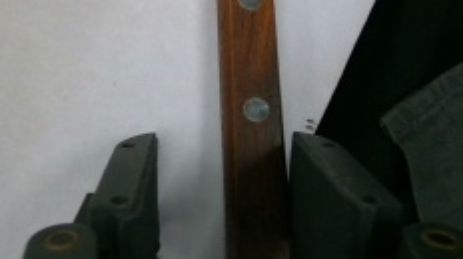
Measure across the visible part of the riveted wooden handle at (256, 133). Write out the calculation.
Real size ≈ 1.4 cm
Opposite edges: (223, 136), (282, 131)
Size in pixels = √((282 − 223)² + (136 − 131)²) = 59 px
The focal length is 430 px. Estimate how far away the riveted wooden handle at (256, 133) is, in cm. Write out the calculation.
Depth = focal length × real size ÷ size in pixels = 430 × 1.4 ÷ 59 = 10.2 cm
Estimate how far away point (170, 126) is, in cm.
11.3
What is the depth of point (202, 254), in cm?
11.2
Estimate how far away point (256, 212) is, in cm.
9.4
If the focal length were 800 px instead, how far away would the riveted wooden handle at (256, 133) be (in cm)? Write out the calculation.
Depth = focal length × real size ÷ size in pixels = 800 × 1.4 ÷ 59 = 19.0 cm
